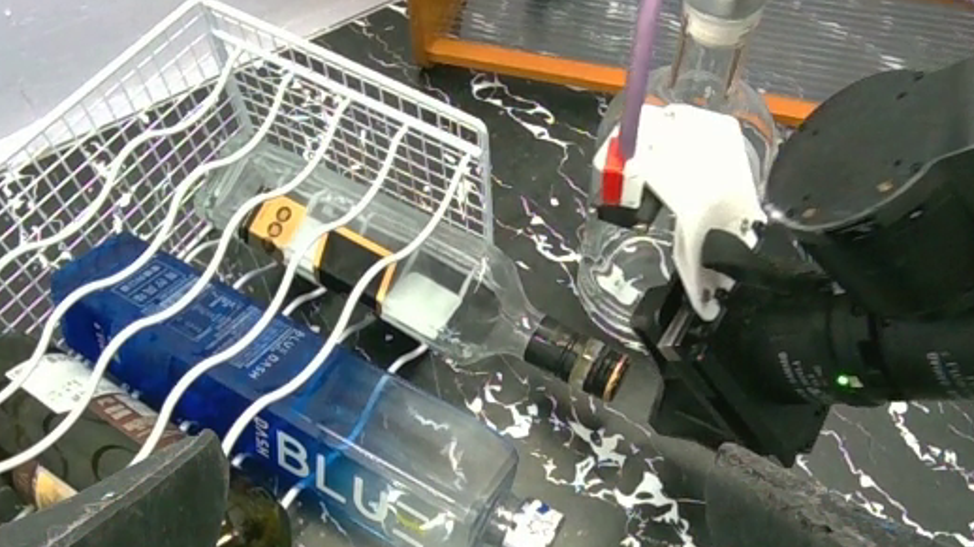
**Question:** Compared with the blue bottle near 390,453, does the round labelled bottle near 711,6 have more room between it and the photo's bottom edge?
Options: no | yes
**Answer:** yes

**Question:** A horizontal scan of the image sees the blue bottle near 390,453 before the round labelled bottle near 711,6. At which edge, right or left, does the scan finish?
Options: left | right
**Answer:** right

**Question:** Which direction, as seen by the camera, would carry the blue bottle near 390,453 away from the round labelled bottle near 711,6 rather than toward it: left or right?
Options: left | right
**Answer:** left

**Question:** A caption banner slides in from one edge of the photo. From which edge, top or bottom, must it come to cover the round labelled bottle near 711,6 before the blue bottle near 390,453?
Options: top | bottom
**Answer:** top

